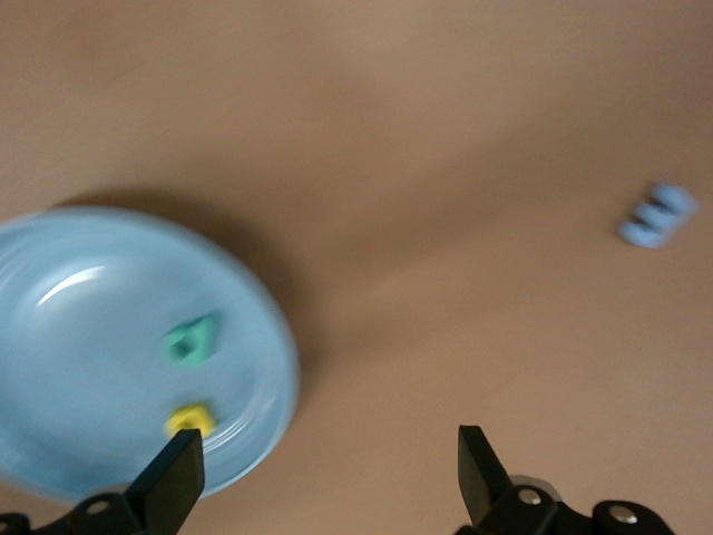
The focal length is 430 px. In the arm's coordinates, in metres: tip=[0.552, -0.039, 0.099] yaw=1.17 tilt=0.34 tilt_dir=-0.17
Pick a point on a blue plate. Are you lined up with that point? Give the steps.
Blue plate: pixel (100, 281)
Going straight down, the gripper lands at: (327, 304)
Offset right in the picture ≈ -0.126 m
Offset up in the picture ≈ 0.025 m
Picture right, in the arm's axes = (cos(yaw), sin(yaw)) = (cos(1.17), sin(1.17)) = (0.390, 0.921)
Picture up, in the arm's axes = (-sin(yaw), cos(yaw)) = (-0.921, 0.390)
Move = offset right × picture right + offset up × picture up = -0.126 × (0.390, 0.921) + 0.025 × (-0.921, 0.390) = (-0.072, -0.106) m
Target = tip + move = (0.552, -0.039) + (-0.072, -0.106) = (0.480, -0.145) m
Length of the move = √((-0.072)² + (-0.106)²) = 0.128 m
Lined up (within 0.02 m)? 0.128 ≥ 0.02, so no
